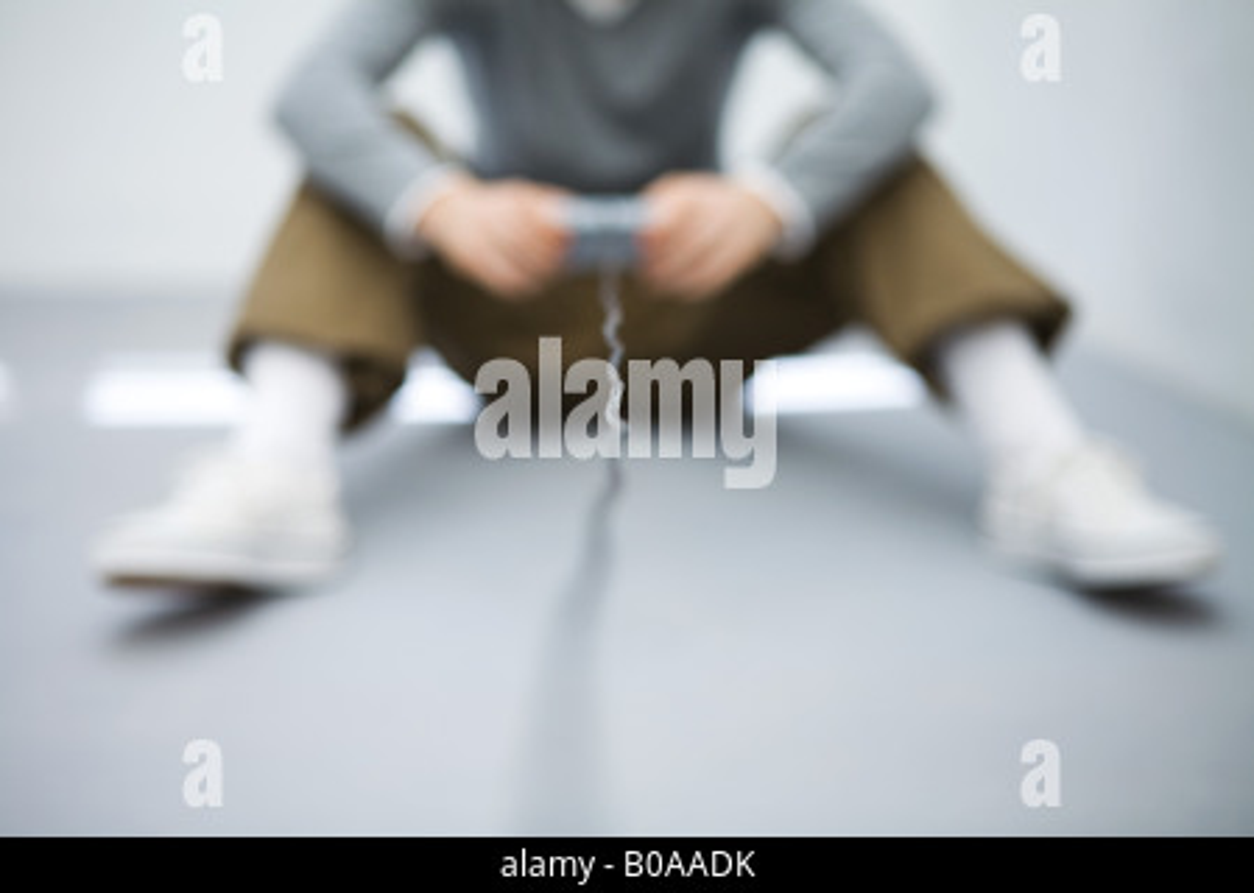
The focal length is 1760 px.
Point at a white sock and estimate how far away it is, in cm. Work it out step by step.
Pixel: (1009, 397)
Endpoints: (964, 330), (1051, 459)
Size in pixels = √((1051 - 964)² + (459 - 330)²) = 156 px
Actual size ≈ 15.3 cm
Distance from the camera = focal length · actual size / size in pixels = 1760 · 15.3 / 156 = 172.6 cm
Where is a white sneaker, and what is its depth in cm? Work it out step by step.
Pixel: (233, 531)
Endpoints: (96, 548), (342, 514)
Size in pixels = √((342 - 96)² + (548 - 514)²) = 248 px
Actual size ≈ 22.5 cm
Distance from the camera = focal length · actual size / size in pixels = 1760 · 22.5 / 248 = 159.7 cm
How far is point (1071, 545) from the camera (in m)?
1.614
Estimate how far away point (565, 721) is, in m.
1.420
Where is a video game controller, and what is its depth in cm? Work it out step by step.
Pixel: (604, 233)
Endpoints: (573, 272), (632, 196)
Size in pixels = √((632 - 573)² + (272 - 196)²) = 96 px
Actual size ≈ 8.8 cm
Distance from the camera = focal length · actual size / size in pixels = 1760 · 8.8 / 96 = 161.3 cm
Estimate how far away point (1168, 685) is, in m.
1.455
